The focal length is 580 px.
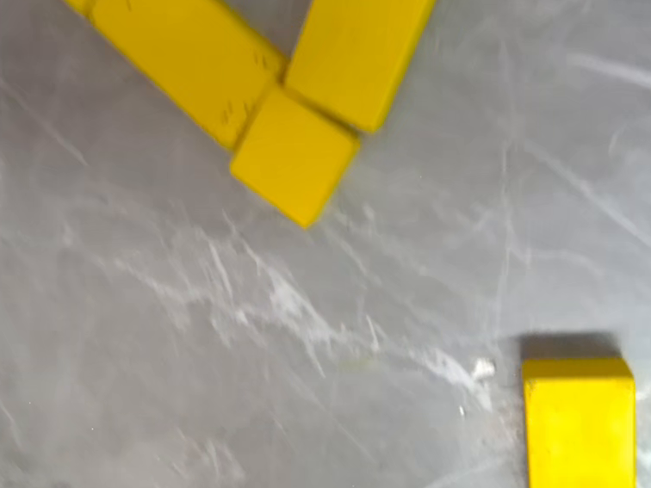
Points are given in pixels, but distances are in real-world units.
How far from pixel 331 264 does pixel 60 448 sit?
14.9 cm

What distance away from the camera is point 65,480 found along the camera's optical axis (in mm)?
248

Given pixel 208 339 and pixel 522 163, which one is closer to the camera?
pixel 522 163

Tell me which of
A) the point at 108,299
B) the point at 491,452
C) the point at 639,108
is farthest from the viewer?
the point at 108,299

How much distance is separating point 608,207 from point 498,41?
0.055 metres

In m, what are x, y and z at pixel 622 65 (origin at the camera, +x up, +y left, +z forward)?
(0.044, -0.080, 0.162)

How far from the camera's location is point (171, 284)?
21.3cm

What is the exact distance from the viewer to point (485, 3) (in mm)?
168

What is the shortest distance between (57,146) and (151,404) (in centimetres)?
9.9

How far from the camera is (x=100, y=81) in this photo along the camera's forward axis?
203mm

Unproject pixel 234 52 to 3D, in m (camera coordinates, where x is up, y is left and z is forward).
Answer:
(0.052, 0.027, 0.174)

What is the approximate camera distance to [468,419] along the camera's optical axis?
0.194m

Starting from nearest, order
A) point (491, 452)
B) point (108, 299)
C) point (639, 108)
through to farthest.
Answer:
point (639, 108) < point (491, 452) < point (108, 299)

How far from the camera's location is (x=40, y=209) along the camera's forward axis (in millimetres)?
221

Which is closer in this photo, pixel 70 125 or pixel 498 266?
pixel 498 266

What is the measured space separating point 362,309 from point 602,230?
7.6 centimetres

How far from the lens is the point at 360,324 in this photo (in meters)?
0.197

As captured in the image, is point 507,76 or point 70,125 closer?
point 507,76

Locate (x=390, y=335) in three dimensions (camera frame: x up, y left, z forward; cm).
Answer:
(-3.0, -2.2, 19.5)

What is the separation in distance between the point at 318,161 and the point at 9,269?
5.59 inches

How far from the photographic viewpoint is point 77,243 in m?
0.220

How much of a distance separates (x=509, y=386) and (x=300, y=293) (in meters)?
0.075

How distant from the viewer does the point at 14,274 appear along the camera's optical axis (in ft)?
0.758
